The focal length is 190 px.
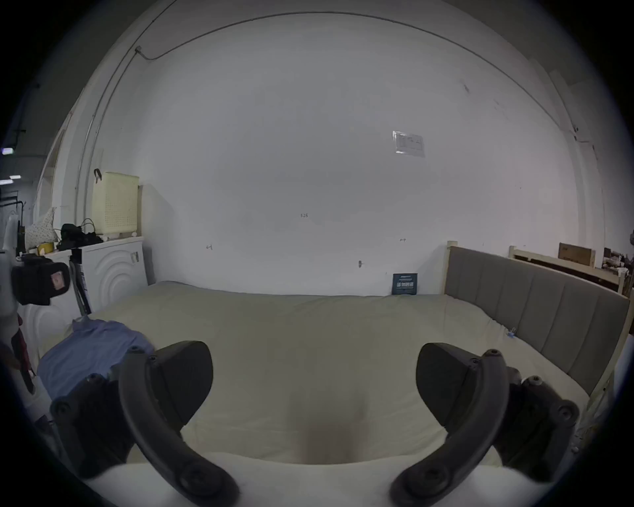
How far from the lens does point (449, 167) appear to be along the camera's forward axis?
1005 mm

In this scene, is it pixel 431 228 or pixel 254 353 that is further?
pixel 431 228

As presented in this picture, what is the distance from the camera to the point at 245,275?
3.713ft

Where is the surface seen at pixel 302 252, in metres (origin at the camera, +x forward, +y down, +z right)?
(1.105, -0.007, -0.086)

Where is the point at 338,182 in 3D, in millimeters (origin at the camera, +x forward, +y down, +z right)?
(1042, -421, 124)

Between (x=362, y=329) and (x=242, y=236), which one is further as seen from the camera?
(x=242, y=236)

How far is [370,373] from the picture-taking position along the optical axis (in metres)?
0.44

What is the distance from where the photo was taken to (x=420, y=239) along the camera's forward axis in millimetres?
1083

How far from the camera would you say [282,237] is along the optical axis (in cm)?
109.4

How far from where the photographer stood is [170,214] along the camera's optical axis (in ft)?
3.56

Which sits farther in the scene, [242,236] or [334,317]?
[242,236]

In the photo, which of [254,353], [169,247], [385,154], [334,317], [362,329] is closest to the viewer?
[254,353]

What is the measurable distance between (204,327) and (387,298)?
94.2 centimetres

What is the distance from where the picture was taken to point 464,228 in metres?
1.06

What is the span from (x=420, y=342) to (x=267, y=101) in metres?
1.56

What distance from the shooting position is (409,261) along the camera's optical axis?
1.10 metres

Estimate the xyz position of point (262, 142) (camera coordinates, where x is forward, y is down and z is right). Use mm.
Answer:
(1005, -694, -343)

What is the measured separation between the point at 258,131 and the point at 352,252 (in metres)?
0.97

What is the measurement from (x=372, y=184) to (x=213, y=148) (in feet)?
3.52

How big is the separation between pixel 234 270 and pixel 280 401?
93.2 cm

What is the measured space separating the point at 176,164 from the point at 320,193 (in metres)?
1.10

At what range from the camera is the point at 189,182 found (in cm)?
104.5

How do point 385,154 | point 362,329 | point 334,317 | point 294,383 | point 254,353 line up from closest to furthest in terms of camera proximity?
1. point 294,383
2. point 254,353
3. point 362,329
4. point 334,317
5. point 385,154
